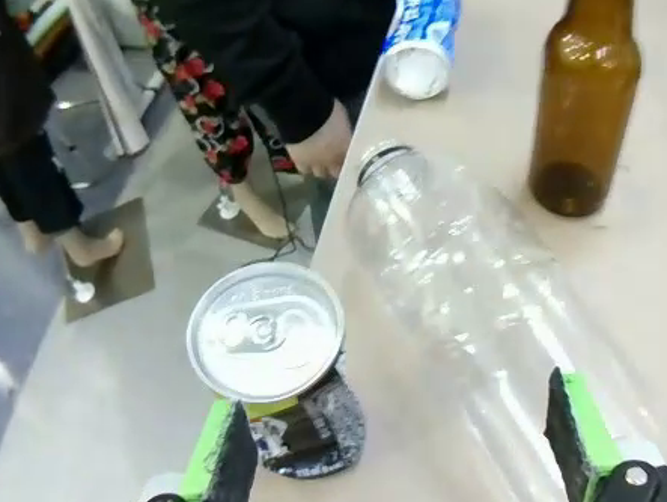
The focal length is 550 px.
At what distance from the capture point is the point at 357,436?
0.24 meters

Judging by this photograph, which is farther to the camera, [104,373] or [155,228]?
[155,228]

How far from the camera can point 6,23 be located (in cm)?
91.0

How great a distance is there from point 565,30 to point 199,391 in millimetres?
1193

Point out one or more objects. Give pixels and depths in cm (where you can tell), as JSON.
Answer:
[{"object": "dark crushed can", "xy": [273, 361], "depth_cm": 16.9}, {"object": "clear plastic bottle", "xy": [491, 294]}]

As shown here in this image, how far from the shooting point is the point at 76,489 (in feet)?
3.73

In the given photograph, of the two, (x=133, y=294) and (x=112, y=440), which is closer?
(x=112, y=440)

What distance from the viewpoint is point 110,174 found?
1.80 meters

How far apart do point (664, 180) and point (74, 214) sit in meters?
1.34

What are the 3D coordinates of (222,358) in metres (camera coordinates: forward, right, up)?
(0.171, -0.036, -0.034)

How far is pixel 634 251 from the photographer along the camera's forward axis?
0.29 m

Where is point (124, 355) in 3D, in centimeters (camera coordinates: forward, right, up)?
(134.9, -55.2, -27.0)

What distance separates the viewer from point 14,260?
164.6cm

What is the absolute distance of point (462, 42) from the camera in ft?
1.45

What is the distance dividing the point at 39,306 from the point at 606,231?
1614mm

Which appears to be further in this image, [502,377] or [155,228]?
[155,228]

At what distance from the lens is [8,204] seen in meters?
1.28

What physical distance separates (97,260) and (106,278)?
0.206 feet
